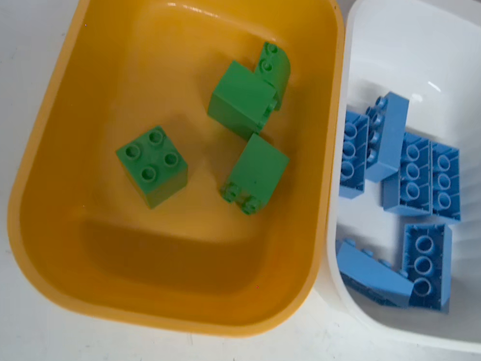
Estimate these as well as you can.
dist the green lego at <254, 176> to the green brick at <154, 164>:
6.6 cm.
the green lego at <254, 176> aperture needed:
3.1 cm.
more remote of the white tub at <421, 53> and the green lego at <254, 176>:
The white tub.
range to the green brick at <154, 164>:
20.2 cm.
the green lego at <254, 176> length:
4.6 cm.
